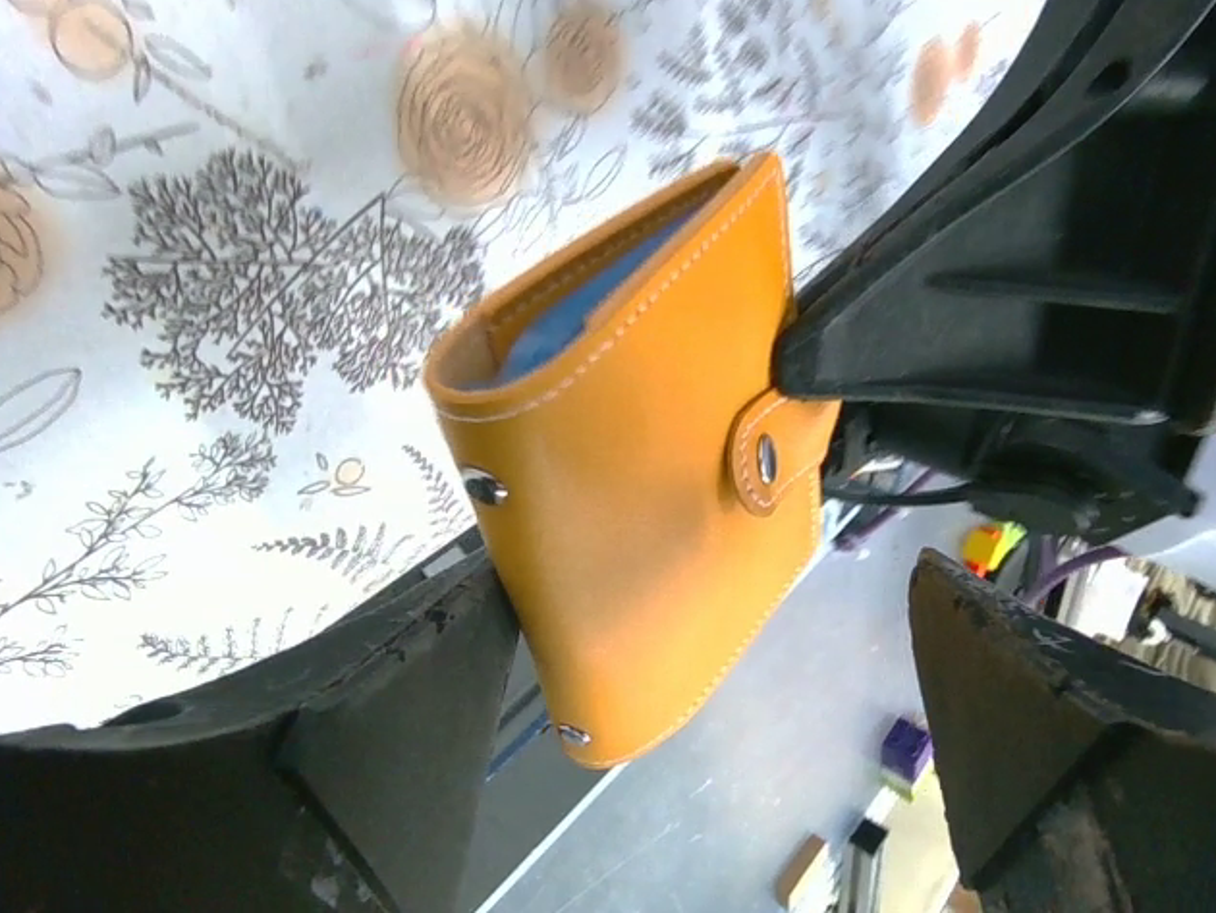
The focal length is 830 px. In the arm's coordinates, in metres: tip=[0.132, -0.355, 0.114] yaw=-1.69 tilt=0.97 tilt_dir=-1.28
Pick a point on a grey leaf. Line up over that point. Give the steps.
Grey leaf: at (31, 406)
Going straight down, the gripper lands at: (690, 554)
Error right in the picture ≈ -0.062 m
Error up in the picture ≈ 0.023 m
Picture right, in the arm's axes = (cos(yaw), sin(yaw)) = (cos(-1.69), sin(-1.69)) = (-0.119, -0.993)
Picture up, in the arm's axes = (-sin(yaw), cos(yaw)) = (0.993, -0.119)
Move = error right × picture right + error up × picture up = -0.062 × (-0.119, -0.993) + 0.023 × (0.993, -0.119) = (0.030, 0.059) m
Goal = tip + move = (0.132, -0.355) + (0.030, 0.059) = (0.162, -0.296) m
Length of the move = √(0.030² + 0.059²) = 0.066 m
Lined up to begin with (within 0.02 m)? 0.066 ≥ 0.02, so no
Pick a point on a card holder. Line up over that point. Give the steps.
Card holder: at (639, 458)
Going straight down, the gripper lands at: (690, 554)
Error right in the picture ≈ -0.012 m
Error up in the picture ≈ 0.027 m
Picture right, in the arm's axes = (cos(yaw), sin(yaw)) = (cos(-1.69), sin(-1.69)) = (-0.119, -0.993)
Picture up, in the arm's axes = (-sin(yaw), cos(yaw)) = (0.993, -0.119)
Move = error right × picture right + error up × picture up = -0.012 × (-0.119, -0.993) + 0.027 × (0.993, -0.119) = (0.028, 0.009) m
Goal = tip + move = (0.132, -0.355) + (0.028, 0.009) = (0.160, -0.346) m
Length of the move = √(0.028² + 0.009²) = 0.029 m
Lined up to begin with (within 0.02 m)? 0.029 ≥ 0.02, so no
